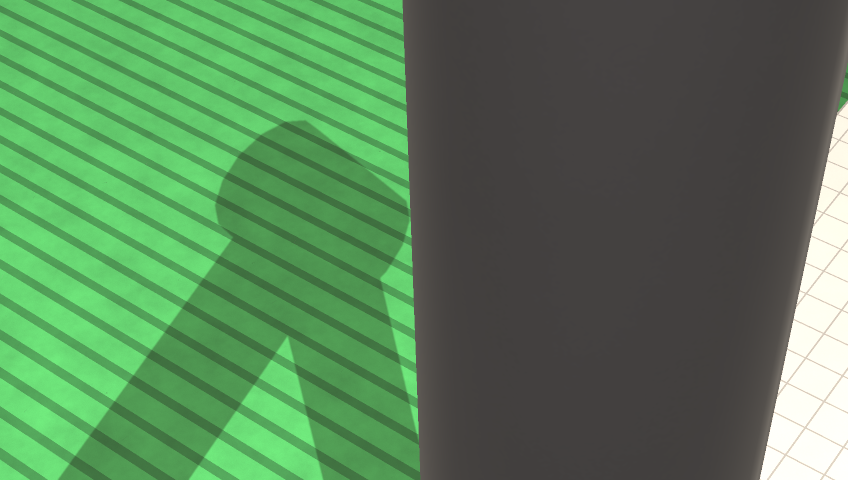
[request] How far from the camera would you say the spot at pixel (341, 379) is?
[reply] About 189.0 cm
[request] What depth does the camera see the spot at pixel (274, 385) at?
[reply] About 188.6 cm
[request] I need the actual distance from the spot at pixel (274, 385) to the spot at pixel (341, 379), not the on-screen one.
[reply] About 8.0 cm
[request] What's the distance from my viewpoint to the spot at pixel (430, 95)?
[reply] About 17.3 cm
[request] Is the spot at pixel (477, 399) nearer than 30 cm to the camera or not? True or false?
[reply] True
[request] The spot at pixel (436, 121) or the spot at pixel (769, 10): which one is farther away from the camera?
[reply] The spot at pixel (436, 121)
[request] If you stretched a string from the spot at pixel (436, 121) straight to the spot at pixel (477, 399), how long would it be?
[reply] About 4.2 cm
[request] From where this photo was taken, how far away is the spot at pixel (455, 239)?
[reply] About 18.2 cm
